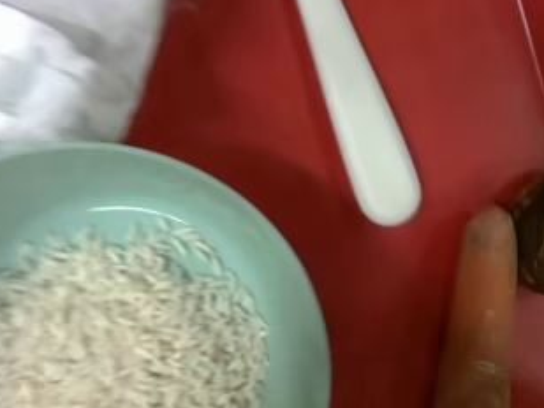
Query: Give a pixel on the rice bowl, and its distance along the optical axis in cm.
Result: [289, 310], 18.3 centimeters
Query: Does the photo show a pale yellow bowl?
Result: no
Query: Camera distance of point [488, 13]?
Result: approx. 20.0 centimeters
